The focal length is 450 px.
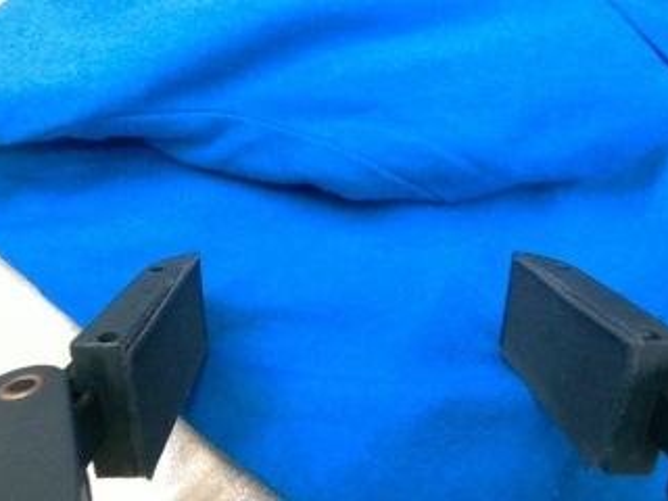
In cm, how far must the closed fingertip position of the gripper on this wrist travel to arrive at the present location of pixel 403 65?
5.6

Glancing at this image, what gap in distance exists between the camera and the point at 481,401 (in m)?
0.085

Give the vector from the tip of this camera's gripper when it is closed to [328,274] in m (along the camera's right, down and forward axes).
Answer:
(-0.007, -0.002, -0.015)

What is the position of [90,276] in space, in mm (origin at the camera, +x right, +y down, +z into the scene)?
(-51, 6, 94)

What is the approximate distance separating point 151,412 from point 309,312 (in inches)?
1.51

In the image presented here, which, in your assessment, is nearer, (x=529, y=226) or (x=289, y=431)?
(x=289, y=431)

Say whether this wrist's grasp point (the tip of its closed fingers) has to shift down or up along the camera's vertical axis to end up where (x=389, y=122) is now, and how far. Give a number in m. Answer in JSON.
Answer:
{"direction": "up", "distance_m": 0.039}

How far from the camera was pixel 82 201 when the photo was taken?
10.3 cm

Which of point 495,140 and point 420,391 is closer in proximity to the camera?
point 420,391

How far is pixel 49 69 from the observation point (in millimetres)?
103

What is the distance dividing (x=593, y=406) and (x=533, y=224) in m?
0.052

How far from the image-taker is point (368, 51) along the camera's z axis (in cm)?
11.6

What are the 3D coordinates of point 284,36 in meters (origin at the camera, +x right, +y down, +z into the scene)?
(-0.012, -0.053, 0.111)

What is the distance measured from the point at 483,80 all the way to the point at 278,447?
0.099 meters

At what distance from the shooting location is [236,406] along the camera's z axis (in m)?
0.082

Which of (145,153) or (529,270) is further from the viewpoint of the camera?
(145,153)

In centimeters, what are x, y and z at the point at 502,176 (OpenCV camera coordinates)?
(3.9, -1.7, 10.6)

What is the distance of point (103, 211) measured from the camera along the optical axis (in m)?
0.102

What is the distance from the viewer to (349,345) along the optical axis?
9.1 centimetres

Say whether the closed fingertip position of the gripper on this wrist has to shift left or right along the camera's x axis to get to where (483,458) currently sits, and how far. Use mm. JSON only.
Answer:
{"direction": "right", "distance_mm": 21}

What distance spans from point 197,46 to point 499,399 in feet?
0.331

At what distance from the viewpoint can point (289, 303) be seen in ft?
0.310

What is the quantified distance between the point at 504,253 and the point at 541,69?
51mm

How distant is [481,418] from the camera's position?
0.084 m

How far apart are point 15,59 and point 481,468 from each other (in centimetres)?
13.4
